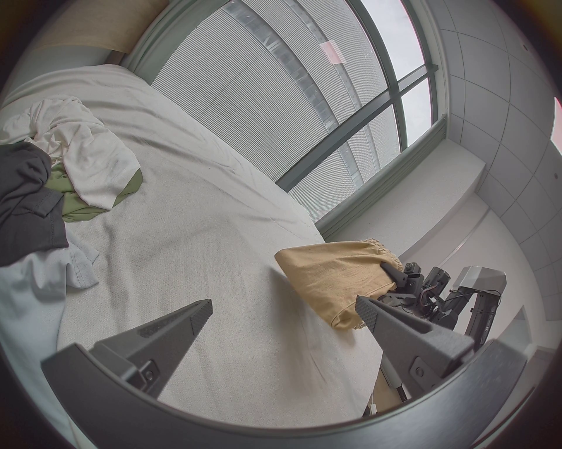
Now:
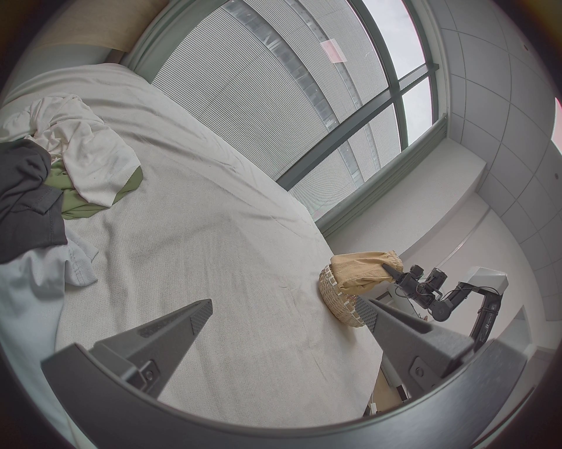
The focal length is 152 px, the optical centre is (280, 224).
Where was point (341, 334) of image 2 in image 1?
[340, 336]
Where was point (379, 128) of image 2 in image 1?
[378, 129]
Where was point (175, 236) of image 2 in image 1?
[175, 239]
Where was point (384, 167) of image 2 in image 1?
[383, 168]
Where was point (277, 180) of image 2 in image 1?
[276, 181]
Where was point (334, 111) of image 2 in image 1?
[333, 113]
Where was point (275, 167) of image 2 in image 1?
[274, 168]
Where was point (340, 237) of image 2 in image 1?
[340, 238]
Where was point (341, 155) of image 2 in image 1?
[340, 156]
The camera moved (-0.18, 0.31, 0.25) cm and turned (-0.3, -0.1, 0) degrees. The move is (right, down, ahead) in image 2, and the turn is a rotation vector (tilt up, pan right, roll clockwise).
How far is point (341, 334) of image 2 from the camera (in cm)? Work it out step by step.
Match in image 1: (340, 336)
Lens distortion: too large to triangulate
Depth: about 42.0 cm
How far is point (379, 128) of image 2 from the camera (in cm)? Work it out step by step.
Match in image 1: (378, 129)
Lens distortion: too large to triangulate
Depth: about 126.5 cm
